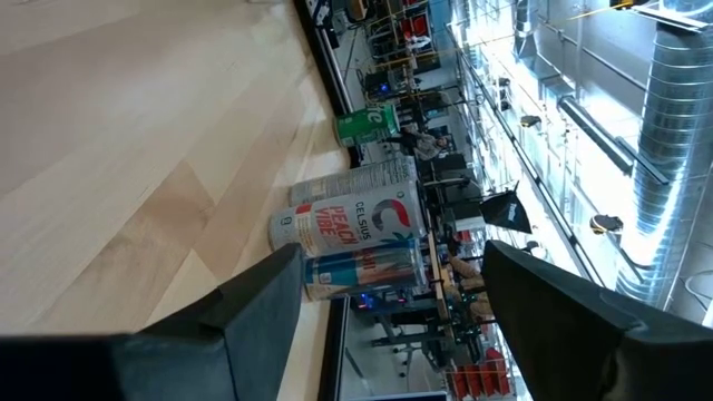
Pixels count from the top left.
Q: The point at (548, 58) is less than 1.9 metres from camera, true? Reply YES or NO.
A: NO
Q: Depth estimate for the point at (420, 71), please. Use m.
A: About 4.64 metres
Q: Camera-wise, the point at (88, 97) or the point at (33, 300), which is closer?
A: The point at (33, 300)
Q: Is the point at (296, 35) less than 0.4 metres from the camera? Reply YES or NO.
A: NO
